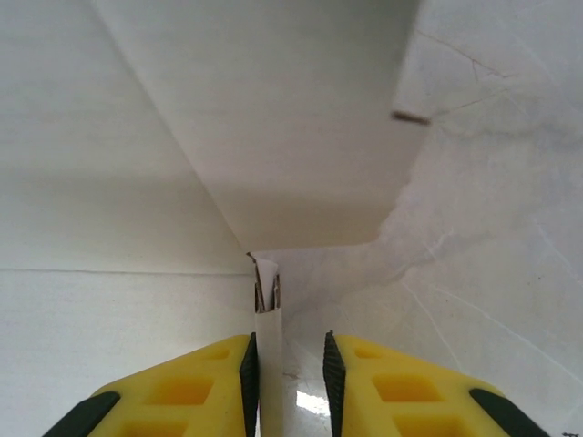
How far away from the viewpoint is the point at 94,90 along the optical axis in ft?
0.333

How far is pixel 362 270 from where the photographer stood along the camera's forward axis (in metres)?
0.101

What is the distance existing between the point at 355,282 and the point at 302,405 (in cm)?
4.1

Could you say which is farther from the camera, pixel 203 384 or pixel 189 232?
pixel 189 232

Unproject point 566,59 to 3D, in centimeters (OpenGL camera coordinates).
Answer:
(7.1, 4.1, -9.0)

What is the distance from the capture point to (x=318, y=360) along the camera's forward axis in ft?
0.342

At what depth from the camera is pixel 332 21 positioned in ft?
0.307

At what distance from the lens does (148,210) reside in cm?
10.5

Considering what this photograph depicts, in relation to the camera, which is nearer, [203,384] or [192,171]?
[203,384]

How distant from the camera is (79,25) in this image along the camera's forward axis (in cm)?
9.9

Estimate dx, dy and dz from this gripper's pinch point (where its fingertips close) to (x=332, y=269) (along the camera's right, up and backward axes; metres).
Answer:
(0.011, 0.021, -0.009)

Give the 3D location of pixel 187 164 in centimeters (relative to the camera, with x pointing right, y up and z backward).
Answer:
(-2.8, 1.6, -10.2)

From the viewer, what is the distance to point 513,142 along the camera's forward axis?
0.307ft

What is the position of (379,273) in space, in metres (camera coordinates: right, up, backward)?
(0.026, -0.015, -0.101)

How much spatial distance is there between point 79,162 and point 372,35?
0.294 ft

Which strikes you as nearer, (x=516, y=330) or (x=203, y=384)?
(x=203, y=384)

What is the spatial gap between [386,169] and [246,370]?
6.2 cm

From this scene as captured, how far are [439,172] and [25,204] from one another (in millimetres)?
121

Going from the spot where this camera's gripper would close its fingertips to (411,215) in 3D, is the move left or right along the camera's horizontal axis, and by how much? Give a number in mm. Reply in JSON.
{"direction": "right", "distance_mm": 33}

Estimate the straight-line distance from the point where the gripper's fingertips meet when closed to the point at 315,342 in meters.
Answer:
0.013

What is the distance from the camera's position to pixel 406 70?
94 millimetres

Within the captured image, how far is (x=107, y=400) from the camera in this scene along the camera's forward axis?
60 millimetres

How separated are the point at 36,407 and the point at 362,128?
5.33 inches

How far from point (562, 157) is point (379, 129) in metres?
0.048

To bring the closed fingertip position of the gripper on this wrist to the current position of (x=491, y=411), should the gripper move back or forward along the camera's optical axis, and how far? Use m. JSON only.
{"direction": "back", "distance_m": 0.037}
